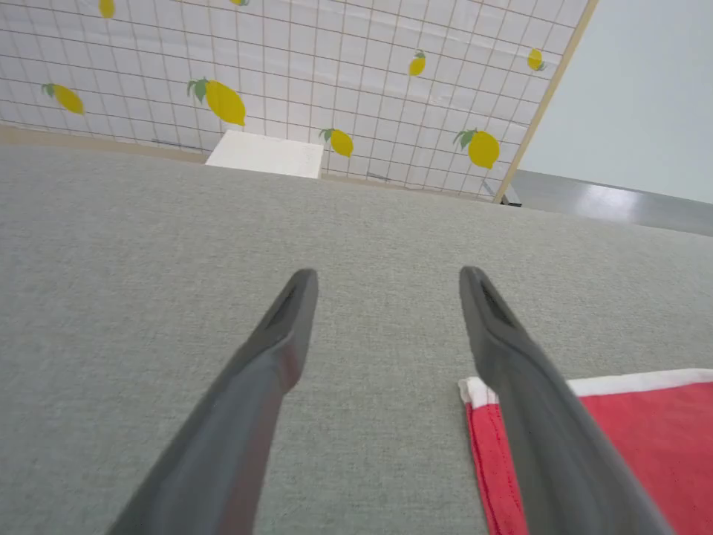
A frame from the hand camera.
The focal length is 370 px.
[request] How far is the lemon-printed grid panel at (x=273, y=66) from where the picture was taken, in cm? A rough figure will do.
[reply] 71
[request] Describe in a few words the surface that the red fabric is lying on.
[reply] A plain grey, textured surface
[request] Can you tell me which is farther away, the point at (x=489, y=155) or the point at (x=484, y=434)?
[reply] point at (x=489, y=155)
[request] What's the camera depth reading for the point at (x=56, y=114), in cm? A rough figure will do.
[reply] 79
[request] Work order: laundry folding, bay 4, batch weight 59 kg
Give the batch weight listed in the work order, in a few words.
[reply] 59 kg
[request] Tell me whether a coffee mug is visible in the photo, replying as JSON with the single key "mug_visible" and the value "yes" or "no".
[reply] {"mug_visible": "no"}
[request] Looking at this photo, what's the depth of the point at (x=705, y=194), in cm? A rough figure will do.
[reply] 111
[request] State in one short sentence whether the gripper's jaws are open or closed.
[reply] The gripper's jaws are open.
